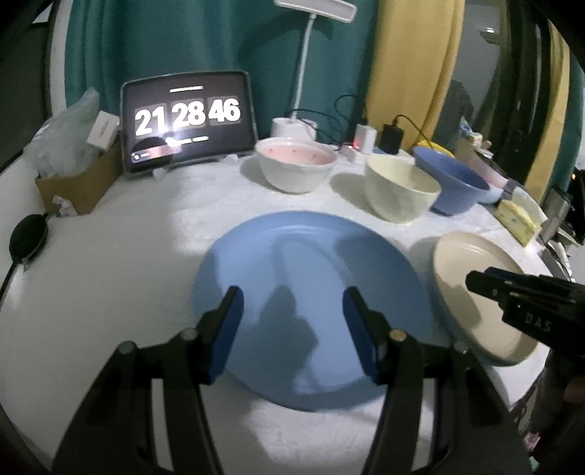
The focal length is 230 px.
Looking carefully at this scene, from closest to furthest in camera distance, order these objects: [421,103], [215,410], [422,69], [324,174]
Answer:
[215,410], [324,174], [422,69], [421,103]

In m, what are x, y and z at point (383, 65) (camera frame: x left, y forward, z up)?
(-0.204, 0.356, 0.376)

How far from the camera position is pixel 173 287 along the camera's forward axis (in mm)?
177

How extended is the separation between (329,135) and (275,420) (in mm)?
538

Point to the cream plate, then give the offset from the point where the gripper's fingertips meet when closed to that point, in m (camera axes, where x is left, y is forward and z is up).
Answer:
(456, 268), offset (-0.214, 0.099, -0.007)

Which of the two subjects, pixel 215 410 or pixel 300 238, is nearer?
pixel 215 410

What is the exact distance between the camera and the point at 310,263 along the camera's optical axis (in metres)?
0.21

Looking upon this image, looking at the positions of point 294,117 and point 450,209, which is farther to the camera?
point 294,117

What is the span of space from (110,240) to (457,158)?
80.5 cm

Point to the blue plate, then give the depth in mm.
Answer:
[311,292], 190 mm

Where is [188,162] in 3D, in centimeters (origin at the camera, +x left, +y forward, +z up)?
(17.5, 34.2, 12.6)

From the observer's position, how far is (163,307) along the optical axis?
0.524 feet

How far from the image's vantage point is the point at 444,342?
0.16m

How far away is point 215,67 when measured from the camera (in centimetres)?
34.2

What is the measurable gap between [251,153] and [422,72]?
454mm

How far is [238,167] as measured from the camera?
367mm

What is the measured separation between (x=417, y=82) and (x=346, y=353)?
0.57 metres

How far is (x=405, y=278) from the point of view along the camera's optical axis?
0.20m

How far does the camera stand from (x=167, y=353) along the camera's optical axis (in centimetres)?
6.2
